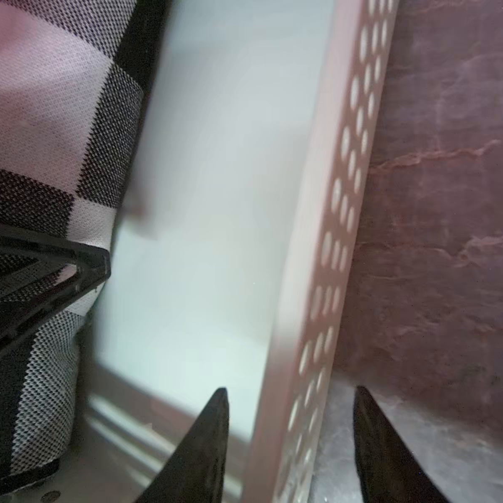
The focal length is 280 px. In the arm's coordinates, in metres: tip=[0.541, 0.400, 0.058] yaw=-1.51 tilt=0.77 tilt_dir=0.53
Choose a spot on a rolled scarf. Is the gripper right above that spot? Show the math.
Rolled scarf: pixel (20, 109)
Spot straight below the gripper: (289, 407)
Gap right in the picture ≈ -0.134 m
Gap up in the picture ≈ 0.122 m
Picture right, in the arm's axes = (cos(yaw), sin(yaw)) = (cos(-1.51), sin(-1.51)) = (0.061, -0.998)
Picture up, in the arm's axes = (-sin(yaw), cos(yaw)) = (0.998, 0.061)
Move = gap right × picture right + gap up × picture up = -0.134 × (0.061, -0.998) + 0.122 × (0.998, 0.061) = (0.114, 0.141) m
Target = tip + move = (0.541, 0.400) + (0.114, 0.141) = (0.655, 0.541) m
Distance to move = √(0.114² + 0.141²) = 0.181 m
Lined up (within 0.02 m)? 0.181 ≥ 0.02, so no
